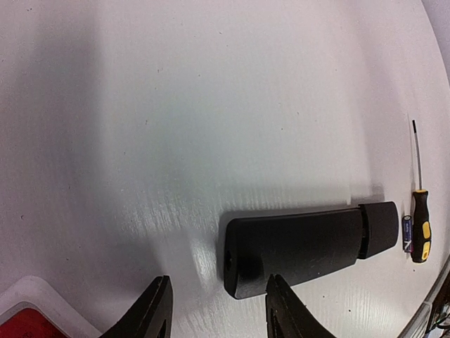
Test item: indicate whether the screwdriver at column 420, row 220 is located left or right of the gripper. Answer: Right.
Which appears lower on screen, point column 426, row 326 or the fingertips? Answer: Point column 426, row 326.
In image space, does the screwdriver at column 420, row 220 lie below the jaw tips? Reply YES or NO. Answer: NO.
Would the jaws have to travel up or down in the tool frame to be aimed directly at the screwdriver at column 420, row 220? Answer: Down.
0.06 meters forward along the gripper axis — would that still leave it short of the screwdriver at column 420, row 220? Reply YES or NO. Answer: YES.
